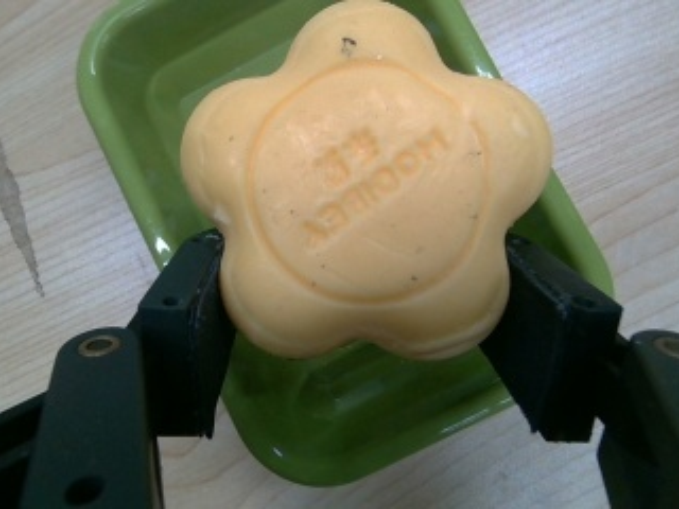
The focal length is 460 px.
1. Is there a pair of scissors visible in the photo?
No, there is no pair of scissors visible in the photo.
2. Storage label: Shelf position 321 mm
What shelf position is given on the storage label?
The shelf position given on the storage label is 321 mm.
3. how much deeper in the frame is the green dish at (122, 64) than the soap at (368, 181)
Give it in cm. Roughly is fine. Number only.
5
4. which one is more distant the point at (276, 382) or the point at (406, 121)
point at (276, 382)
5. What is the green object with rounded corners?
A green dish.
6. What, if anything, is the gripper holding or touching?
The gripper is holding a flower-shaped, pale orange bar of soap.
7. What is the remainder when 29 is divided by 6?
The remainder when 29 is divided by 6 is 5.
